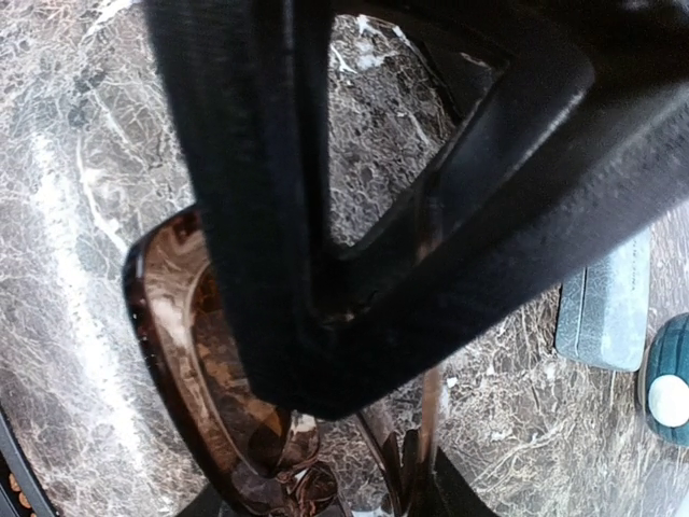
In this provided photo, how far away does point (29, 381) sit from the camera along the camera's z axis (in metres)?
0.095

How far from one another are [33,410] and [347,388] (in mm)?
125

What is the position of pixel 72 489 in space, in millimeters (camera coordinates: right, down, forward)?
(-97, 85, 94)

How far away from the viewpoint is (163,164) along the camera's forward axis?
0.402 feet

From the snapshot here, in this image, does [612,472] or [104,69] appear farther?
[612,472]

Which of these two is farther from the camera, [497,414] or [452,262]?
[497,414]

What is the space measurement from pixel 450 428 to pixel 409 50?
19.0cm

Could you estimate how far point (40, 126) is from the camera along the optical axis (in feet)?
0.345

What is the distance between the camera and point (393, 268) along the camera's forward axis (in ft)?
0.217

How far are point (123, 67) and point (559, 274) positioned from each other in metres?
0.160

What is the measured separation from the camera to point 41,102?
10.6cm

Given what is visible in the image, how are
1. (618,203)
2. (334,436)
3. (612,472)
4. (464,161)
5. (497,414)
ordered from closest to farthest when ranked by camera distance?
(618,203)
(464,161)
(334,436)
(497,414)
(612,472)

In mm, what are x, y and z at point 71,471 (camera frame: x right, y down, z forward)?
(-96, 77, 95)

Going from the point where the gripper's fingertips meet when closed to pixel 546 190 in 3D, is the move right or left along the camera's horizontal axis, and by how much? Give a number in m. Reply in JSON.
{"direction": "right", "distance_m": 0.018}

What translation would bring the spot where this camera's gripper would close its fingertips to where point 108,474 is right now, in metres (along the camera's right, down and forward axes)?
(-0.082, 0.026, 0.007)

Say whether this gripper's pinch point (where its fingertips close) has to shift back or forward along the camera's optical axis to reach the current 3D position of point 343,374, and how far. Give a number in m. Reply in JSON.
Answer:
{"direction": "back", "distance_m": 0.049}

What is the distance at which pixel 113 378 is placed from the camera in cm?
10.8

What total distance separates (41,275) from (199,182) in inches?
4.54

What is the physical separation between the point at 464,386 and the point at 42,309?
0.177 m

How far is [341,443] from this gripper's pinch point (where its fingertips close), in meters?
0.045

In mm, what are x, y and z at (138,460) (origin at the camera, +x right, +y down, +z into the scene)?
(-70, 72, 106)

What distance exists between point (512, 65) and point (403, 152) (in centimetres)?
10.9

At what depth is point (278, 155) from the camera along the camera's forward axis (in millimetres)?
30

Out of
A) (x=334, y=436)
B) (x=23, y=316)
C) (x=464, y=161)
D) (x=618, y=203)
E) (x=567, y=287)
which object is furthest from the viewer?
(x=567, y=287)

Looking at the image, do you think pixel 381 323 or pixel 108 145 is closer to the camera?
pixel 381 323

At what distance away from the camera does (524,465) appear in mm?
168

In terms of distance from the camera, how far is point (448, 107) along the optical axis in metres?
0.175
